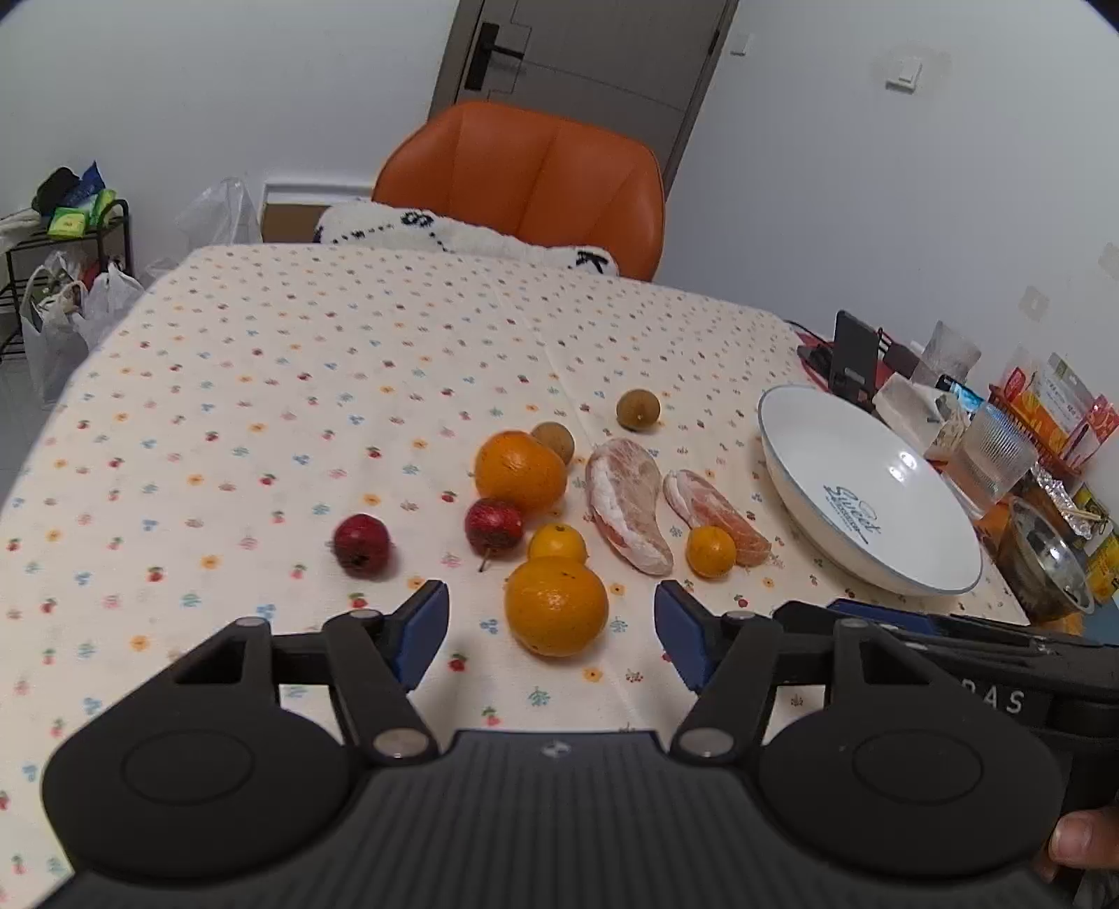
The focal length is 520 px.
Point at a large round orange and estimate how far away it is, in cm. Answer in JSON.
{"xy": [555, 605], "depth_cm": 18.3}
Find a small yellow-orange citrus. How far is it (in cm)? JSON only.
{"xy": [557, 544], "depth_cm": 21.5}
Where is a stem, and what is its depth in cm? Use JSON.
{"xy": [484, 562], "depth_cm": 22.1}
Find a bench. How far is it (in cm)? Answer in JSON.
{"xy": [279, 391], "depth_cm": 26.9}
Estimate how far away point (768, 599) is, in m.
0.251
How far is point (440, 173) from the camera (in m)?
0.745
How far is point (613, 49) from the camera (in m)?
1.283
